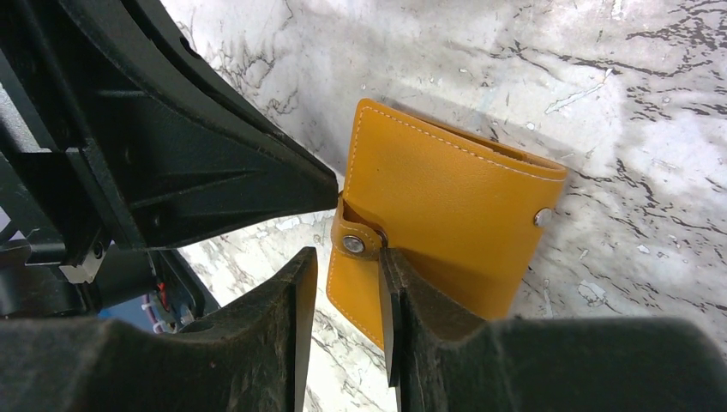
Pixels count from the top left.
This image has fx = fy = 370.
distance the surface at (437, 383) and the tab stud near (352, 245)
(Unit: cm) ~10 centimeters
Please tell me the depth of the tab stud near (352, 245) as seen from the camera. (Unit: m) ~0.16 meters
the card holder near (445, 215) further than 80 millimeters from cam yes
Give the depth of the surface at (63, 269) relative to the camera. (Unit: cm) ~12 centimeters
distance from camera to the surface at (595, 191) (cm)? ~11 centimeters
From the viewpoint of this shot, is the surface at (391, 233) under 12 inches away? yes
